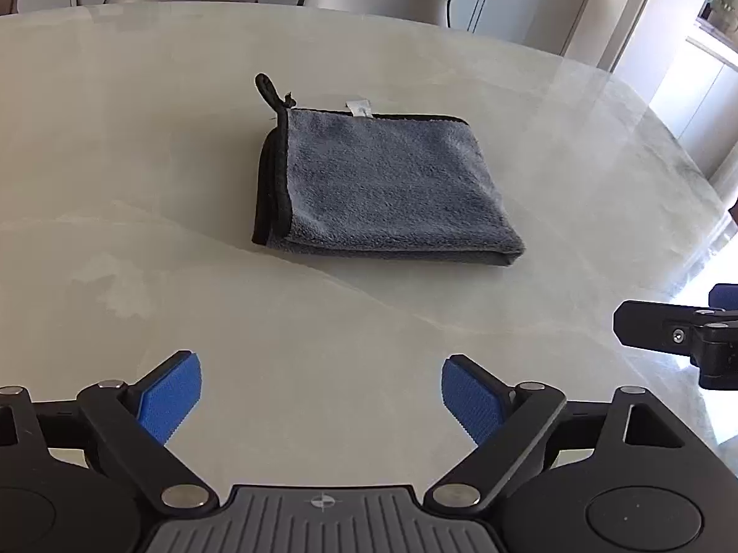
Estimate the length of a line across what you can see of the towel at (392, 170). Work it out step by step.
Physical size: about 19.2 cm
Opposite edges: (260, 162), (490, 176)
Size in the image = sqrt((490 - 260)^2 + (176 - 162)^2) = 230 px
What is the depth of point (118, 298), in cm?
29.1
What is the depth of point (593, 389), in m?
0.30
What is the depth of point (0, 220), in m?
0.31
